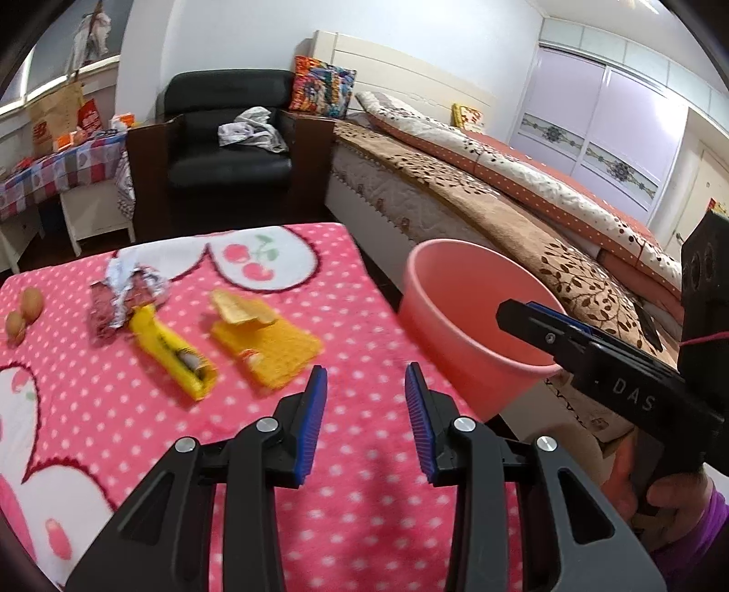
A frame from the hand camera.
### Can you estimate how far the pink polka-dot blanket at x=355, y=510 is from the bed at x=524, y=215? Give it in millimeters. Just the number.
776

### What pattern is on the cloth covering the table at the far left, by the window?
A checkered pattern

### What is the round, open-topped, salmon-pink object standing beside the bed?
A plastic tub or bucket

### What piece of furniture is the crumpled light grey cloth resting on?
The grey cloth is on the black armchair.

